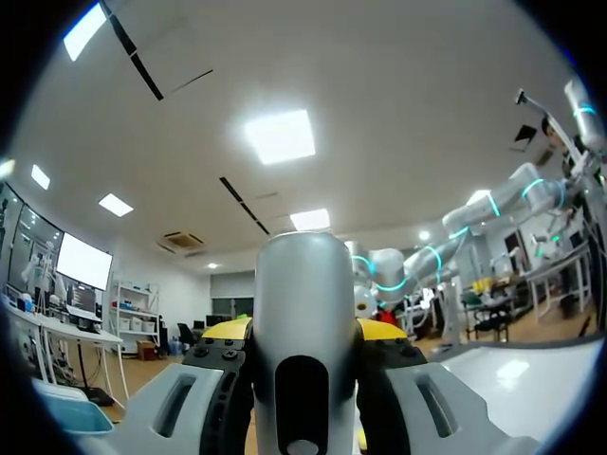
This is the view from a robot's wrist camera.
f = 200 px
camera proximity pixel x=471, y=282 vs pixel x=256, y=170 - pixel x=256, y=170
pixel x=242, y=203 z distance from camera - 2.79 m
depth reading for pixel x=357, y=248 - 0.60 m
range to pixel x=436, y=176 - 2.56 m
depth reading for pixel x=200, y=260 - 4.46 m
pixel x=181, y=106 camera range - 1.28 m
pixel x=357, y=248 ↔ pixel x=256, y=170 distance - 1.98 m
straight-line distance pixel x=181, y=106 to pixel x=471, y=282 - 6.83 m
